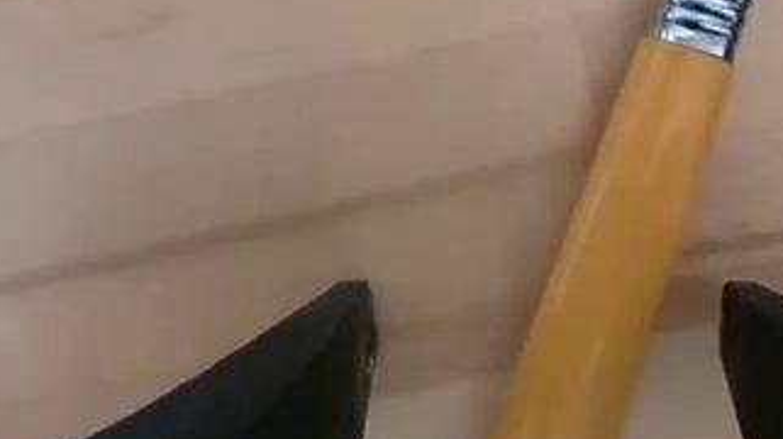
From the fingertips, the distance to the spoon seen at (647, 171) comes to 0.9 inches.
